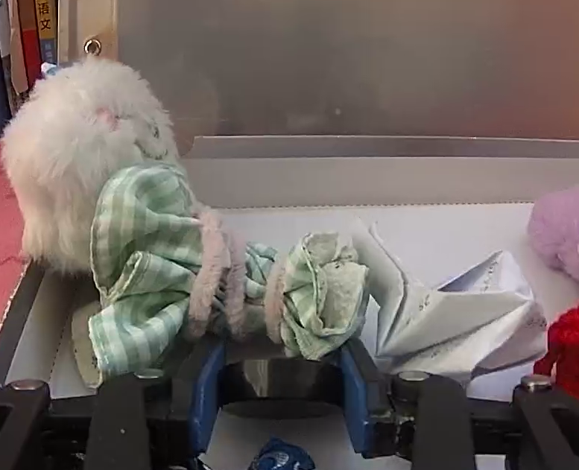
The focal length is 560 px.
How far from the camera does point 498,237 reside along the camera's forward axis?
232 mm

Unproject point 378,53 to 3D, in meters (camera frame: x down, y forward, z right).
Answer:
(-0.086, 0.254, 0.043)

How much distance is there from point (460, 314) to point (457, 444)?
0.067 m

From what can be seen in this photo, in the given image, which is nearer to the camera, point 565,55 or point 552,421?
point 552,421

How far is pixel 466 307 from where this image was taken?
0.462 feet

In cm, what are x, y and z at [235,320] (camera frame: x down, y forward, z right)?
(2.4, 15.6, -1.5)

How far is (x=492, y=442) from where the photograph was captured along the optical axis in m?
0.093

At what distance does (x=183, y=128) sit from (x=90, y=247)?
114mm

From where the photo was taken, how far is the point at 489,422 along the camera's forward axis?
93 millimetres

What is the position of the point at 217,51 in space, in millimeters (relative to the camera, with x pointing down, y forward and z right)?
(-85, 248, -33)

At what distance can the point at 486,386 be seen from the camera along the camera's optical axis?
0.529ft

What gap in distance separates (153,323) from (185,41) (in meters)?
0.149

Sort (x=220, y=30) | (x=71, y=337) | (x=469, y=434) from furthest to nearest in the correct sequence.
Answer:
(x=220, y=30)
(x=71, y=337)
(x=469, y=434)

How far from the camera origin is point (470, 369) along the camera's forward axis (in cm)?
13.5

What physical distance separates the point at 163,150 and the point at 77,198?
0.040m

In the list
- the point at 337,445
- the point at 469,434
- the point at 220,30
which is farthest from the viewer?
the point at 220,30

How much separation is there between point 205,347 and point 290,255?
4.3 centimetres

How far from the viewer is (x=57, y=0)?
25.0cm

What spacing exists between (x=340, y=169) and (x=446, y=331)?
0.113m

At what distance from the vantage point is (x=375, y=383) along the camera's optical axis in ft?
0.367

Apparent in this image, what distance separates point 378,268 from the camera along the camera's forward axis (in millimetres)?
160

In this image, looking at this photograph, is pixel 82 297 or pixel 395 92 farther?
pixel 395 92

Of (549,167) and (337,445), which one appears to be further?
(549,167)
